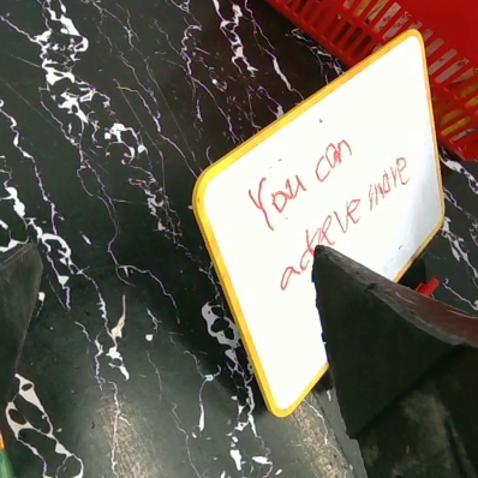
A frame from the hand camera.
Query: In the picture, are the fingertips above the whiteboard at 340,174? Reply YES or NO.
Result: NO.
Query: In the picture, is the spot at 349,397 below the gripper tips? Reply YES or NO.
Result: YES.
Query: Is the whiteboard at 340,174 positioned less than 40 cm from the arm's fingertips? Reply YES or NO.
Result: YES.
